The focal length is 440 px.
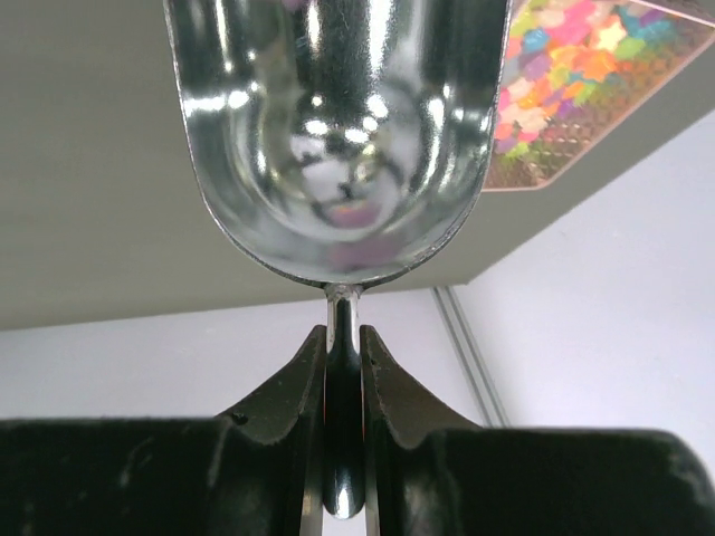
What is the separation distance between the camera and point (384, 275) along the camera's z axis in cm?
12.0

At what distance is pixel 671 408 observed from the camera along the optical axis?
540mm

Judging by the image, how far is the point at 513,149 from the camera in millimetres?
413

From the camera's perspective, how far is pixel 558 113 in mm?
379

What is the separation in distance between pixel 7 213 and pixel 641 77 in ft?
1.534

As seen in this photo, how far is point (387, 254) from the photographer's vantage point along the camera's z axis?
0.387ft

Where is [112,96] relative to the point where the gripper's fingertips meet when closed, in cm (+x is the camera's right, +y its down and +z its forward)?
(-13.6, -12.0, 9.7)

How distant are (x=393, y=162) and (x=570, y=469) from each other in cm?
9.0

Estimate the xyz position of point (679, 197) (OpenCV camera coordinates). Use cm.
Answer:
(38.8, -9.0, 52.1)

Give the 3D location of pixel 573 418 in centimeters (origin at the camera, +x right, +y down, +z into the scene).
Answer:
(32.5, 22.0, 65.1)

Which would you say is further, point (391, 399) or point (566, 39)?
point (566, 39)

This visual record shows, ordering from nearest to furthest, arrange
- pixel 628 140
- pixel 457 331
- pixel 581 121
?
1. pixel 581 121
2. pixel 628 140
3. pixel 457 331

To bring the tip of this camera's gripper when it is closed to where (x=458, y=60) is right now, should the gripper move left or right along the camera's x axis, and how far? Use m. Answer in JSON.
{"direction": "right", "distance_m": 0.028}

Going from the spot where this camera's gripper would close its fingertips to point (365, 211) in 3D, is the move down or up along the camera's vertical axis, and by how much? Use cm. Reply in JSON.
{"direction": "up", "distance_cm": 3.6}

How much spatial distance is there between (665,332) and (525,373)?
0.229m

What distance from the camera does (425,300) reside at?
0.823m

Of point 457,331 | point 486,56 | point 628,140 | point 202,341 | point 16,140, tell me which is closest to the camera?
point 486,56

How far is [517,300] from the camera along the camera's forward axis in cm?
72.7

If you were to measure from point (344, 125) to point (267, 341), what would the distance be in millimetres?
555

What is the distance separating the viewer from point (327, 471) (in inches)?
3.99

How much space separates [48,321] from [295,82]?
0.489 metres

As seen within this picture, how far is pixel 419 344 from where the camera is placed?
2.512ft

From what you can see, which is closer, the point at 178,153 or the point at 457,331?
the point at 178,153

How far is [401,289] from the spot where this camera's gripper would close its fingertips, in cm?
58.7

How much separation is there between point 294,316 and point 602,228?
45.9cm

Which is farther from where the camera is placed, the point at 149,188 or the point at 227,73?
the point at 149,188

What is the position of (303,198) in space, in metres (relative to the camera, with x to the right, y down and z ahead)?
(-0.014, -0.019, 0.111)
